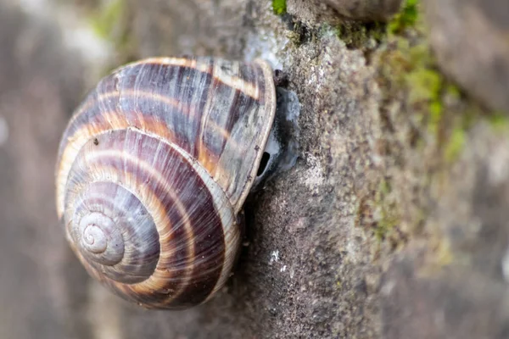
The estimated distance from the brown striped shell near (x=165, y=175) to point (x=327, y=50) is 2.8 cm.
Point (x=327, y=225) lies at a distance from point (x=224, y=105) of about 2.2 cm.
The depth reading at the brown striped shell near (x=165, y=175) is 10.0 cm.
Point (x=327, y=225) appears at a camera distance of 10.3 cm.
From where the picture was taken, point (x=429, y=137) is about 10.2 cm away.
